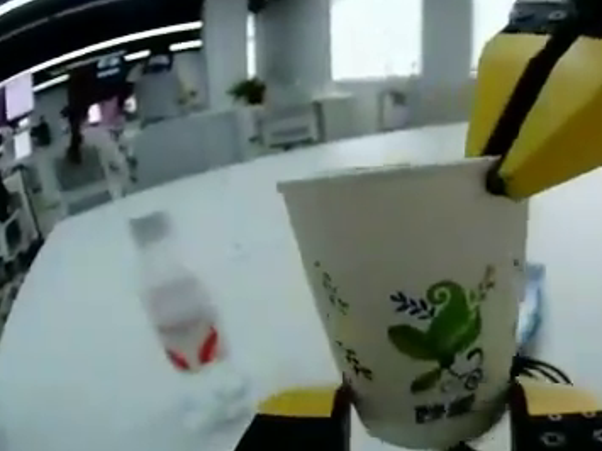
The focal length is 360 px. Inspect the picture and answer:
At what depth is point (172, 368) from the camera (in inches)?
13.39

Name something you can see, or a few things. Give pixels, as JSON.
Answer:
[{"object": "black looped cable", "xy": [494, 450]}, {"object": "white worktop", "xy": [95, 390]}, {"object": "small clear water bottle", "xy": [180, 322]}]

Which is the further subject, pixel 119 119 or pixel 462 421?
pixel 119 119

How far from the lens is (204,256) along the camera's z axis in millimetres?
562

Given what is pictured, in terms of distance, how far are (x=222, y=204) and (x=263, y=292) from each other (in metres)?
0.383

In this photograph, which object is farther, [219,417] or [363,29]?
[363,29]

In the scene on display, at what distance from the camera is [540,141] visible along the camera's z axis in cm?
5.9

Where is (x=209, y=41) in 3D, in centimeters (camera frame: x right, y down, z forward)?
(-161.7, -276.1, 499.1)

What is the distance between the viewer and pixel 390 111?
309.6cm

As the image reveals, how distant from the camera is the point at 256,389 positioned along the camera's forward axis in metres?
0.302

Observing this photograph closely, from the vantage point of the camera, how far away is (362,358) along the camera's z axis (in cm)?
8.7

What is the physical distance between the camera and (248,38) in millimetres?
5191

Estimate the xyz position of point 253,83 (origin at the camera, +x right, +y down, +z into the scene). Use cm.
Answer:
(-54.5, -138.1, 341.0)

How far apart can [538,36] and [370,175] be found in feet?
0.202

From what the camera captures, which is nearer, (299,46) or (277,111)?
(277,111)

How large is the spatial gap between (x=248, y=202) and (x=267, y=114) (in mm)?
2661

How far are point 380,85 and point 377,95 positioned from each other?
1.142 ft

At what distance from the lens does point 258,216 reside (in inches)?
27.02
